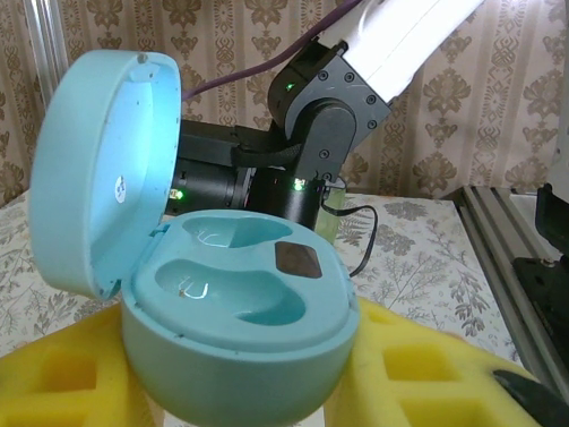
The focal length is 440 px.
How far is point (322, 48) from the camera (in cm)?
30.6
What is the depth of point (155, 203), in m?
0.118
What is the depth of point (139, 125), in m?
0.111
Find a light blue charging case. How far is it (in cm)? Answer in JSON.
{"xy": [216, 367], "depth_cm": 6.2}
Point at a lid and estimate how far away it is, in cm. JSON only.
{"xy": [115, 196], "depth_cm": 10.1}
